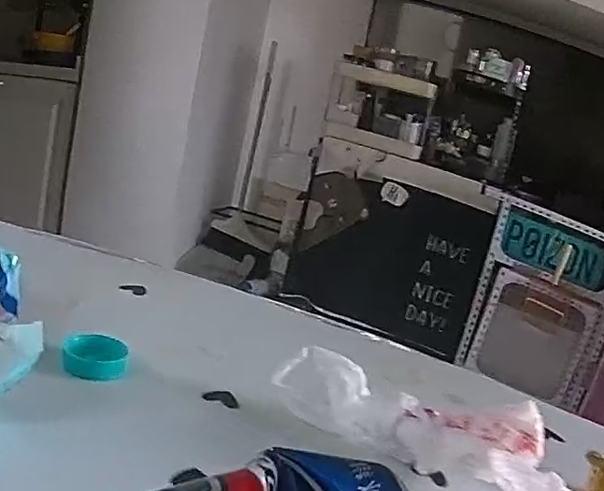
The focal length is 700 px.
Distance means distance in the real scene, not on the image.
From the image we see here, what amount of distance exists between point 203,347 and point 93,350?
4.10 inches

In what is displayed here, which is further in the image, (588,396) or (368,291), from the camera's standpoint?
(368,291)

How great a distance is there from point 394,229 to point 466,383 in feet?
5.118

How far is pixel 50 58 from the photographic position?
7.821 feet

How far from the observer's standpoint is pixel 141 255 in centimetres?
234.3

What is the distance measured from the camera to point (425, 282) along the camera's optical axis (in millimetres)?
2180

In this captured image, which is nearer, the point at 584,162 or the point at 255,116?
the point at 584,162

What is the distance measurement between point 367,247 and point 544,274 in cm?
56.6

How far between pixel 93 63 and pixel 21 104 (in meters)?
0.345

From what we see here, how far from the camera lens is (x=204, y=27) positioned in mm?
2161

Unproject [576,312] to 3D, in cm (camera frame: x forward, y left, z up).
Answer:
(197.3, -82.3, -15.2)

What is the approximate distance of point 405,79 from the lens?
84.93 inches

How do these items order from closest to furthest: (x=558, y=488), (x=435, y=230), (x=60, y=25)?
(x=558, y=488) < (x=435, y=230) < (x=60, y=25)

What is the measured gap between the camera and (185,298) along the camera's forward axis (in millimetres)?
674

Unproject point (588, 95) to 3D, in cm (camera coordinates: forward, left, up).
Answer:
(229.4, -101.6, 57.7)

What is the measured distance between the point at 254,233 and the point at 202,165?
33.0 cm

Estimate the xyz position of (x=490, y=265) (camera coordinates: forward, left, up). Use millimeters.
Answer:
(2044, -563, -35)

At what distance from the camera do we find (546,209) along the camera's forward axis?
198.8 cm

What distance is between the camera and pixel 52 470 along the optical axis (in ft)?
1.139

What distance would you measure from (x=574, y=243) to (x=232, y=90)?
1250 mm

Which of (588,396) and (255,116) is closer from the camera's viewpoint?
(588,396)

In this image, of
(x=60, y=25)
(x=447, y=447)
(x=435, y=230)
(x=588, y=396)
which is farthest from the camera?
(x=60, y=25)

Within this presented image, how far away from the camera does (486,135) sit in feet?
7.139
